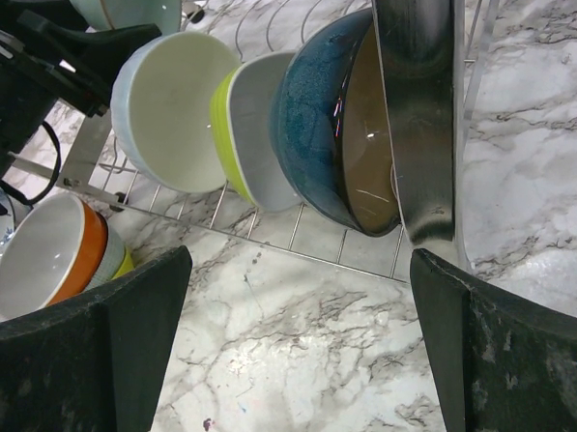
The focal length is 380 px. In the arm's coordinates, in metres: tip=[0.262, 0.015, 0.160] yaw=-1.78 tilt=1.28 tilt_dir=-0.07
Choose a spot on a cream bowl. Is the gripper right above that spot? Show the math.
Cream bowl: pixel (166, 84)
Going straight down, the gripper lands at: (393, 304)
Error right in the image: about -0.119 m
Error up in the image: about 0.145 m
Image right, in the arm's axes = (cos(yaw), sin(yaw)) = (cos(-1.78), sin(-1.78)) = (-0.208, -0.978)
Image up, in the arm's axes = (-sin(yaw), cos(yaw)) = (0.978, -0.208)
Move = error right * image right + error up * image up = -0.119 * (-0.208, -0.978) + 0.145 * (0.978, -0.208) = (0.167, 0.086) m
Target = tip + move = (0.262, 0.015) + (0.167, 0.086) = (0.429, 0.101) m
Distance to move = sqrt(0.167^2 + 0.086^2) = 0.188 m
Lined up (within 0.02 m)? 0.188 >= 0.02, so no
